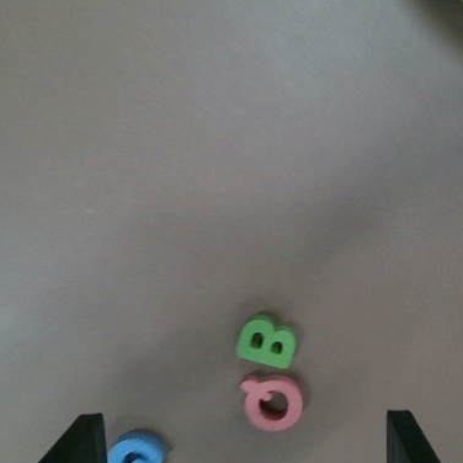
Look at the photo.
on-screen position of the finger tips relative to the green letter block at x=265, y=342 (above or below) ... below
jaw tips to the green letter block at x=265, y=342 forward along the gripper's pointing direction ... 101 millimetres
